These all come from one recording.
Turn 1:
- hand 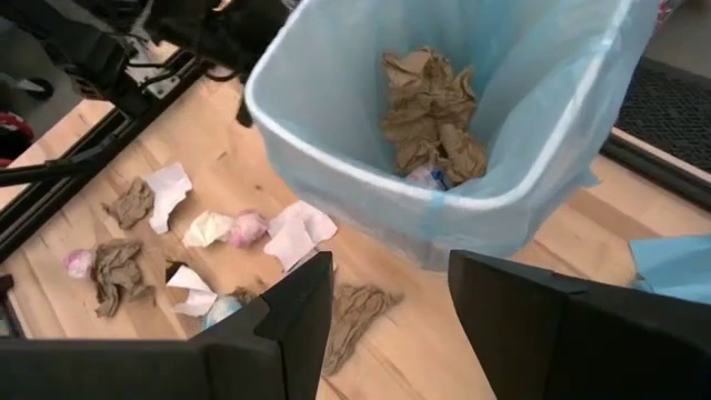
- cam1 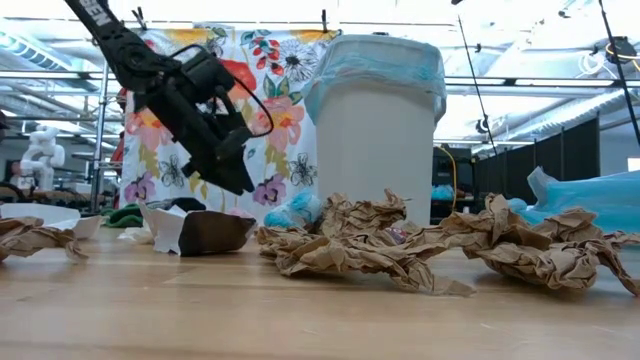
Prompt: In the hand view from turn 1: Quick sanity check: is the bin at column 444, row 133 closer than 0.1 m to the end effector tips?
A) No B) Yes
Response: A)

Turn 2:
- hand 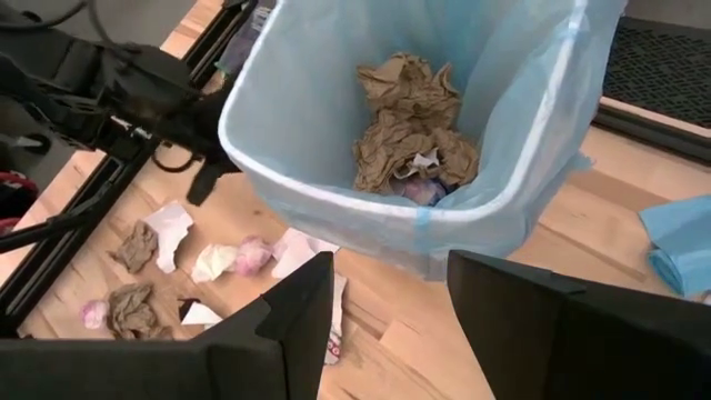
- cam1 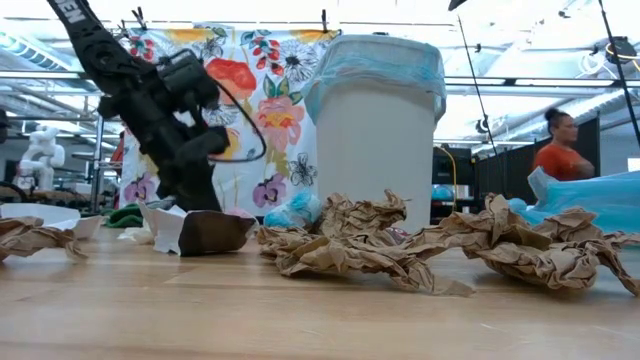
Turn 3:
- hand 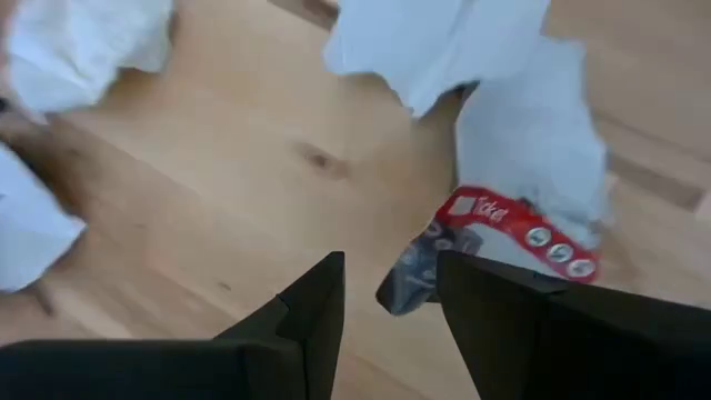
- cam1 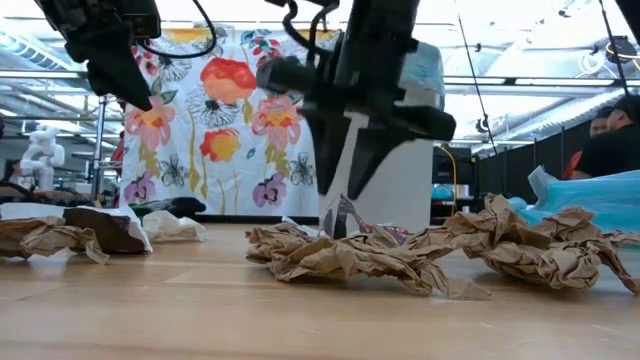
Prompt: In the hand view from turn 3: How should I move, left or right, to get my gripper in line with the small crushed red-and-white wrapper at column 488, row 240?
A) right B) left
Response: A)

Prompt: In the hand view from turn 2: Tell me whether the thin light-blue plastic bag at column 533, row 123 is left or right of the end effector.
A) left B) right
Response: B)

